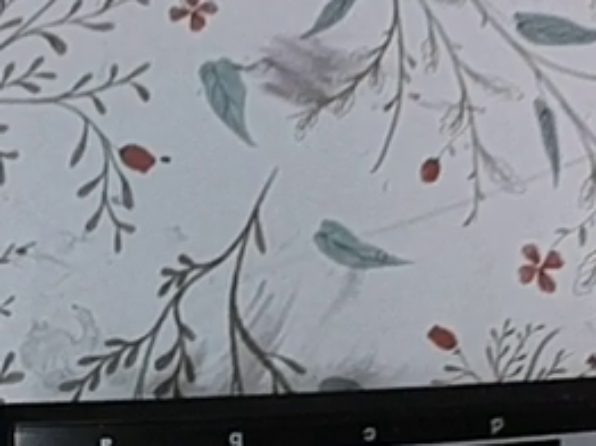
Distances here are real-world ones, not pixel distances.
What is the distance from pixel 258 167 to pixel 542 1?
0.114 meters

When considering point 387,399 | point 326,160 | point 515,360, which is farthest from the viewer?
point 326,160

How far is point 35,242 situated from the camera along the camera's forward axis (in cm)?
21.2

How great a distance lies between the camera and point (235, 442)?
17.7 cm

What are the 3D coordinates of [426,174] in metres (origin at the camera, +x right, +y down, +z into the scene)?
(0.037, -0.014, 0.222)

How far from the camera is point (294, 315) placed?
20.5 cm

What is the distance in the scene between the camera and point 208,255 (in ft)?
0.692

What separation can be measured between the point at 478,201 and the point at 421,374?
0.054 meters

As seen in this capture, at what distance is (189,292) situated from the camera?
0.207 m

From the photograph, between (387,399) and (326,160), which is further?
(326,160)

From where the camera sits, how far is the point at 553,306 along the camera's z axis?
0.208 meters

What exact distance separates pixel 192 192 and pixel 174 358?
48 mm

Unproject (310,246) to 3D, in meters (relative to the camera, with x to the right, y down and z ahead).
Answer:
(0.003, 0.007, 0.213)

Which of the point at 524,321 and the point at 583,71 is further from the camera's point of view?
the point at 583,71

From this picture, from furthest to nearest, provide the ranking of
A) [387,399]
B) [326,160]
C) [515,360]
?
[326,160]
[515,360]
[387,399]

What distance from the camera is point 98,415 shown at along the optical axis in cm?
17.8

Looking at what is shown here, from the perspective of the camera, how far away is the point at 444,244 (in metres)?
0.214

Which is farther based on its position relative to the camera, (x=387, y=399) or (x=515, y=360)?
(x=515, y=360)

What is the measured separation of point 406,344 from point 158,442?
0.070m

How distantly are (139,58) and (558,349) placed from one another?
0.151 meters

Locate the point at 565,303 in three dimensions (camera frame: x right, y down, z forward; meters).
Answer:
(0.075, 0.022, 0.208)

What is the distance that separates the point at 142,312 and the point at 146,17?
9.7 cm

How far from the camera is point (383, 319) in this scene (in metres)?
0.205
